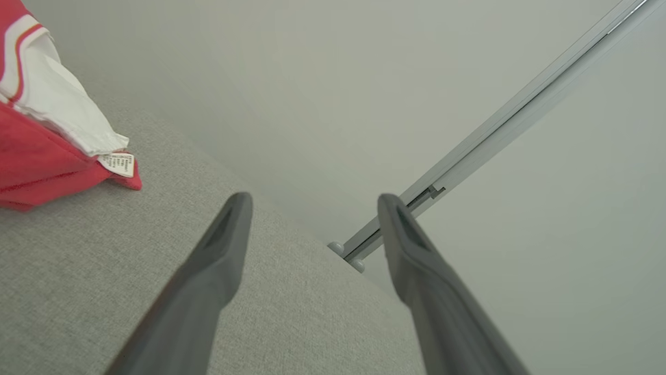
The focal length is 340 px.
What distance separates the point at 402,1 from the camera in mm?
588

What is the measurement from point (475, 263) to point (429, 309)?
80.8 centimetres

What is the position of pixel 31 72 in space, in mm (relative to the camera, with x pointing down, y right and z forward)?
(-76, -199, 209)

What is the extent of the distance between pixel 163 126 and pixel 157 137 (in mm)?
36

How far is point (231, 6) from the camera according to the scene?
0.605 metres

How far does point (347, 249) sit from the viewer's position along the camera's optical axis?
81.0cm

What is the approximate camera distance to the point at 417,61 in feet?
2.060

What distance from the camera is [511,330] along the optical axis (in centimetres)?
86.9

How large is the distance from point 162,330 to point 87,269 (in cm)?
19.8

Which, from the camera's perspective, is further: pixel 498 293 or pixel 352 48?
pixel 498 293

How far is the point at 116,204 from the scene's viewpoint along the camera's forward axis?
0.262 metres

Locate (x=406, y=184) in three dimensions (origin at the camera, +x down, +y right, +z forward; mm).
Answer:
(-6, 161, 731)

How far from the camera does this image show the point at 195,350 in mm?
65

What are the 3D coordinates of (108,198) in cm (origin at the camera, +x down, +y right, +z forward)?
(0.9, -17.8, 26.1)

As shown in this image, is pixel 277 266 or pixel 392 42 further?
pixel 392 42

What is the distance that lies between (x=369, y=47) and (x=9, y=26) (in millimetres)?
523

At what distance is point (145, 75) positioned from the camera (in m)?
0.664

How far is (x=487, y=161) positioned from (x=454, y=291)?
0.697 m

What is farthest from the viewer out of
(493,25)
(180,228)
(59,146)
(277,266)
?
(493,25)

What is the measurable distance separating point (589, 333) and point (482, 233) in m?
0.435

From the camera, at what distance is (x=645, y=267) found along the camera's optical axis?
0.773 meters

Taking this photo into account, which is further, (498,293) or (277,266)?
(498,293)

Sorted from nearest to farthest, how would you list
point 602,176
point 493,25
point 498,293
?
point 493,25
point 602,176
point 498,293
